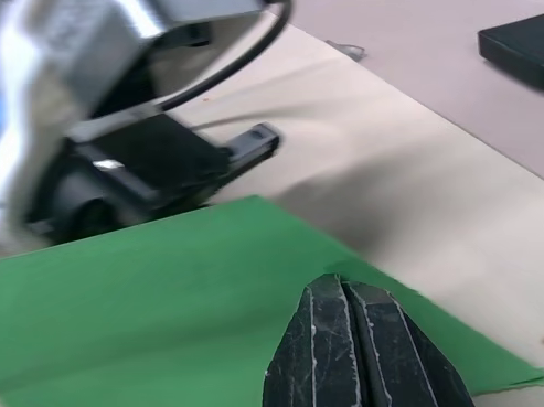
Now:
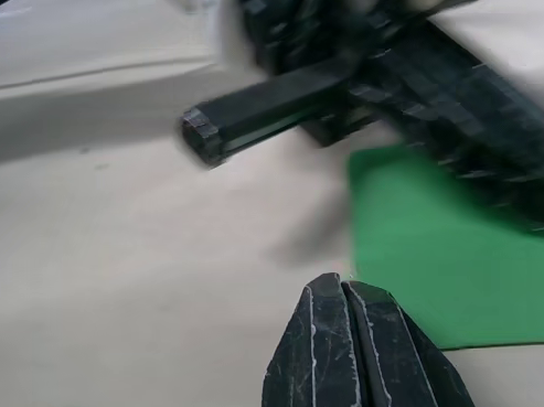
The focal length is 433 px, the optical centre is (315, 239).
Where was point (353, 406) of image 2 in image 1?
on the gripper
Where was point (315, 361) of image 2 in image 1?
on the gripper
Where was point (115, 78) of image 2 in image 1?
out of view
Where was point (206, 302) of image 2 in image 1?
out of view
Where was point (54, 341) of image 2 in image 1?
out of view
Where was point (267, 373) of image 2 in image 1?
on the gripper
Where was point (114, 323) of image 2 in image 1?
out of view
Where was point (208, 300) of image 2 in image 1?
out of view
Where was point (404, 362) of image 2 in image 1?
on the gripper
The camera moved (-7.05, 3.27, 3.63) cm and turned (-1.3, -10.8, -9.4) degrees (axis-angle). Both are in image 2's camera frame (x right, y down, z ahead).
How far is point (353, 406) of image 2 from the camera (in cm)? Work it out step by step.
In image 1: it moves with the camera, so can't triangulate
Depth by eye ≈ 5.9 cm
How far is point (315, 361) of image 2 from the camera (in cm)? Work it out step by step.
In image 1: it moves with the camera, so can't triangulate
Depth by eye ≈ 6.6 cm
